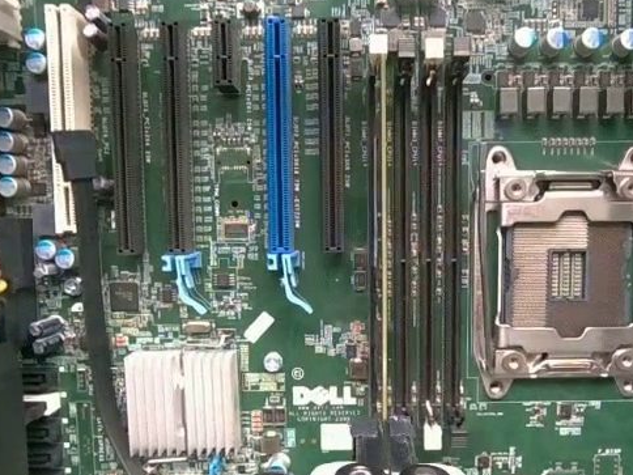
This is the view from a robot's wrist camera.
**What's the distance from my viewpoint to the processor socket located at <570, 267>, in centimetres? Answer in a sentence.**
The distance between the lens and the processor socket located at <570, 267> is 20 centimetres.

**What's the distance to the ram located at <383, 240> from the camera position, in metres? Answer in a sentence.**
The ram located at <383, 240> sits 0.20 metres from the camera.

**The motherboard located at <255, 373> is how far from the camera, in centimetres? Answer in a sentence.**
From the viewpoint of this photo, the motherboard located at <255, 373> is 22 centimetres away.

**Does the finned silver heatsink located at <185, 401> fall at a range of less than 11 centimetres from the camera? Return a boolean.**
False

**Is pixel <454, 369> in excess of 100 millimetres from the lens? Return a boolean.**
True

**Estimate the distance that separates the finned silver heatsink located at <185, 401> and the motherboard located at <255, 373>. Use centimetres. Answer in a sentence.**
A straight line from the finned silver heatsink located at <185, 401> to the motherboard located at <255, 373> would be 3 centimetres long.

